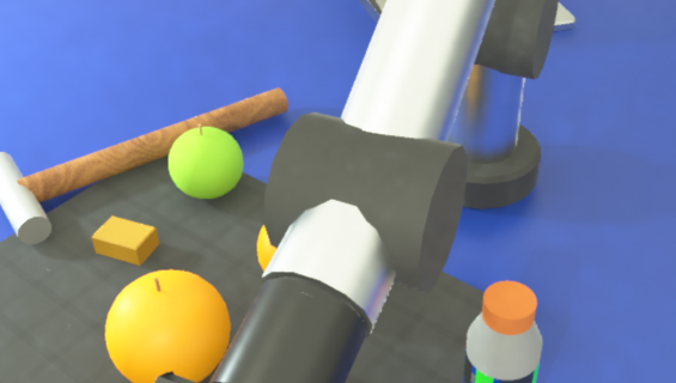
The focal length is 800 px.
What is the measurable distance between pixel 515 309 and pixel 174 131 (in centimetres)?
41.1

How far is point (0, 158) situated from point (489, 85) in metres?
0.43

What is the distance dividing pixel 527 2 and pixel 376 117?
217mm

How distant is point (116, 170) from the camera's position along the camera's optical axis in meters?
0.73

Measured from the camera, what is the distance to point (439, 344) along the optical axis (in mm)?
568

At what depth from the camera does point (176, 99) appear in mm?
842

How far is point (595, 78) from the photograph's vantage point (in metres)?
0.85

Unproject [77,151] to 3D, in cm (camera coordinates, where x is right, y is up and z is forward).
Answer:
(-24.8, 3.8, 77.6)

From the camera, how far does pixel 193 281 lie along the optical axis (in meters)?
0.53

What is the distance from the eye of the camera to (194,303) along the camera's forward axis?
0.52 m

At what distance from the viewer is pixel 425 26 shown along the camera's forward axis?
1.449 ft

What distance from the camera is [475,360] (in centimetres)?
46.6

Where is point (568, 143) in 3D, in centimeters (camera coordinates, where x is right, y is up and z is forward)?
(22.0, 4.6, 75.7)

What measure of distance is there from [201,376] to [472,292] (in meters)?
0.21

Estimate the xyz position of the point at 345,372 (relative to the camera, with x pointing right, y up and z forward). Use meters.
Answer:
(0.003, -0.085, 0.378)

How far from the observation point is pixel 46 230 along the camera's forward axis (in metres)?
0.67
